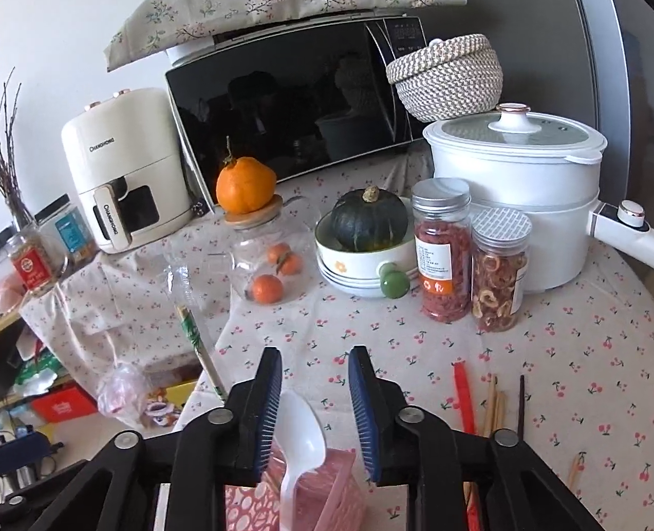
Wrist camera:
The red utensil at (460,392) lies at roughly 253mm from the camera.
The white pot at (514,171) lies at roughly 247mm from the camera.
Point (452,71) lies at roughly 316mm from the camera.
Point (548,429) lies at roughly 193mm from the camera.
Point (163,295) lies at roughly 548mm from the camera.
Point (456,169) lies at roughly 296mm from the camera.
